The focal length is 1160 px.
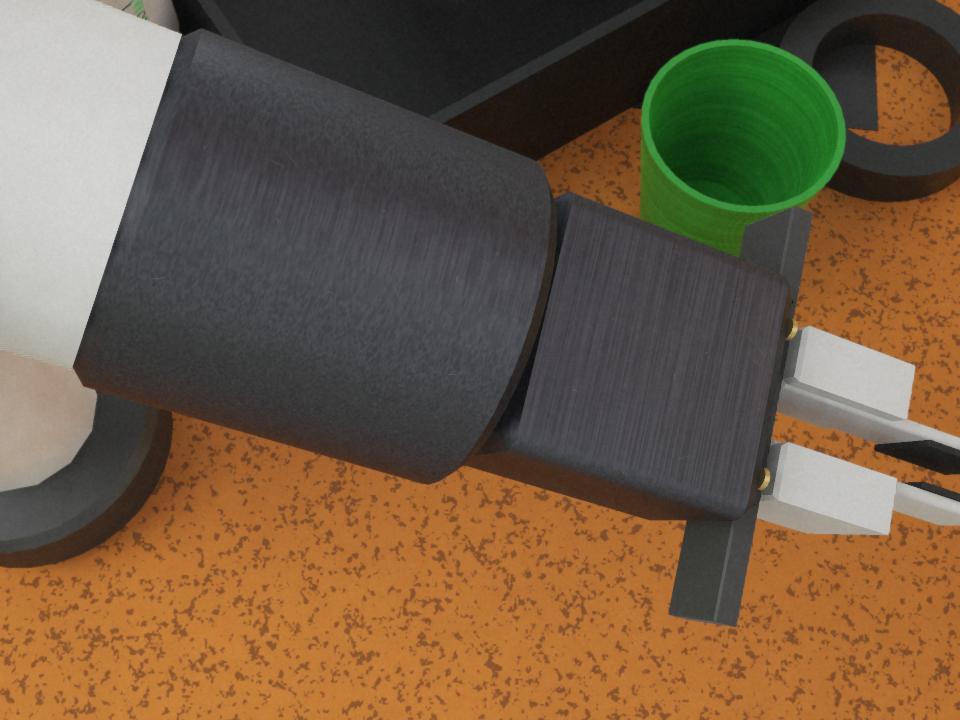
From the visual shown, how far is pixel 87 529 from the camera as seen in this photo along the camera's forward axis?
1.525 ft

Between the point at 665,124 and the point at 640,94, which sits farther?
the point at 640,94

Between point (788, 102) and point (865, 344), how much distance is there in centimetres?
11.8

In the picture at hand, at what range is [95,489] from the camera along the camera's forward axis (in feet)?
1.517

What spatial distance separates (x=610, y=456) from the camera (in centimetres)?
23.0

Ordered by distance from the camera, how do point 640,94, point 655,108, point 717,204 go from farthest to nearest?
point 640,94
point 655,108
point 717,204

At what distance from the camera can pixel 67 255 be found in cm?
19.2

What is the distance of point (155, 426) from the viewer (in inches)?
18.78

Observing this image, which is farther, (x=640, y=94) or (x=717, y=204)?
(x=640, y=94)

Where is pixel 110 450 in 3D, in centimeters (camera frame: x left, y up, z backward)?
(14.9, -3.7, -46.9)

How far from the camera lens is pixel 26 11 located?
0.194m

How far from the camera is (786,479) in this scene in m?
0.253

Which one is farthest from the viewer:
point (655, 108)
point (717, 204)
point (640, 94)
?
point (640, 94)

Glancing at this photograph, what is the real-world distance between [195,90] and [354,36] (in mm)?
407

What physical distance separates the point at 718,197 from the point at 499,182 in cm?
35.5

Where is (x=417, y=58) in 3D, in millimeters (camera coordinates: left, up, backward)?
(31, 151, -582)

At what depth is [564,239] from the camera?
0.233m

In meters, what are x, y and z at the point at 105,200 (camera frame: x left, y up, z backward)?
(0.062, 0.026, -0.191)

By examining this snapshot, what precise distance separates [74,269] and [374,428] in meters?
0.060

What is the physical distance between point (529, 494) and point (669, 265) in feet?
0.892

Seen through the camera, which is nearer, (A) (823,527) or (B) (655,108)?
(A) (823,527)

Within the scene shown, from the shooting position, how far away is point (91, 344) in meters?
0.202

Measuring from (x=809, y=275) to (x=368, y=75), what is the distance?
236 mm
